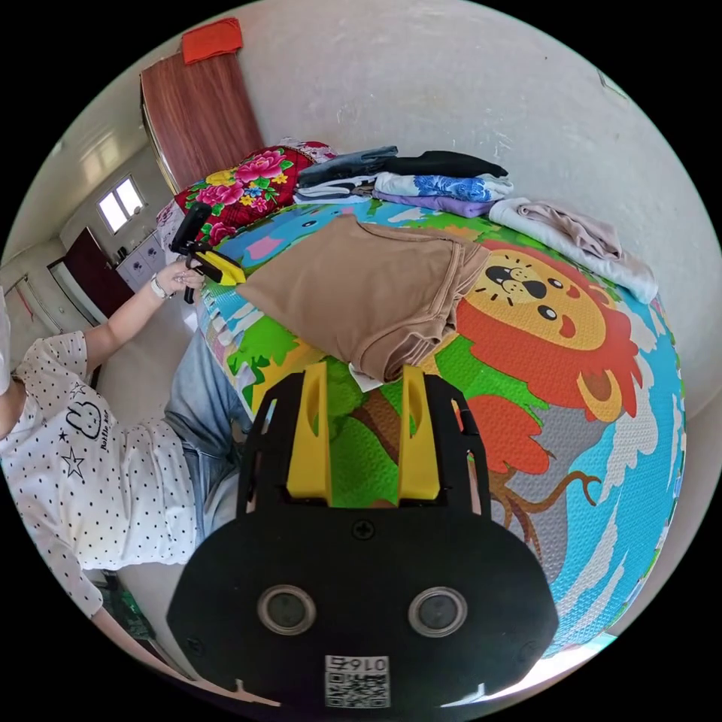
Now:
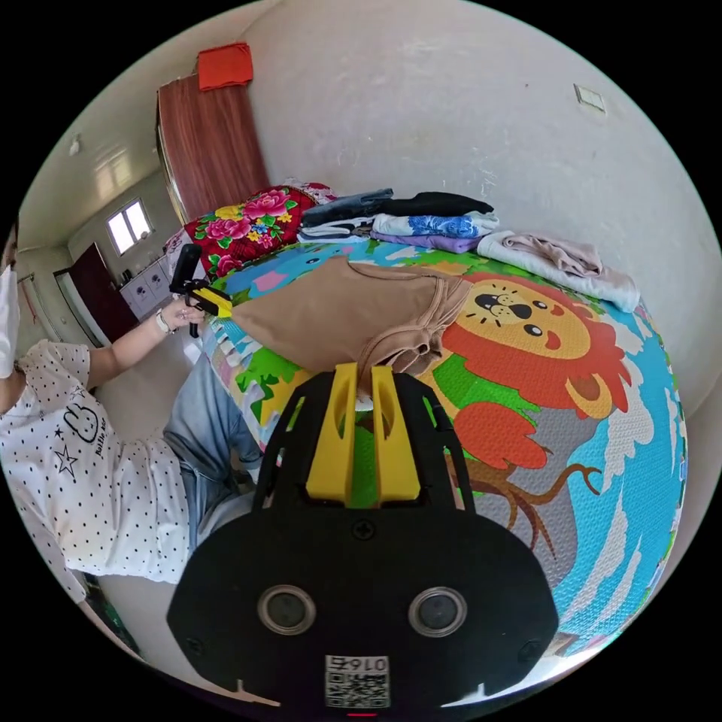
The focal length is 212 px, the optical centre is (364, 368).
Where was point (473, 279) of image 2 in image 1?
[487, 246]
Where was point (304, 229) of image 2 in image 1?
[301, 190]
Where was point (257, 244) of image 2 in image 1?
[251, 209]
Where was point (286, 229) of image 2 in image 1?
[282, 190]
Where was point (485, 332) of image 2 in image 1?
[495, 312]
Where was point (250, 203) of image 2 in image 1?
[242, 166]
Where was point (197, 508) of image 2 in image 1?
[201, 487]
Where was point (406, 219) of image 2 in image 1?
[411, 178]
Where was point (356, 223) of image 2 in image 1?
[357, 182]
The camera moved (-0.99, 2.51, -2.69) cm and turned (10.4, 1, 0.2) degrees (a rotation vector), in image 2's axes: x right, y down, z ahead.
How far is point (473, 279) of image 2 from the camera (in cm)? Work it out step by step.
Same point in image 1: (487, 246)
Lens distortion: too large to triangulate
Depth by eye ~ 44.4 cm
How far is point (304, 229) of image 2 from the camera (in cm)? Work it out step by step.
Same point in image 1: (301, 190)
Lens distortion: too large to triangulate
Depth by eye ~ 89.5 cm
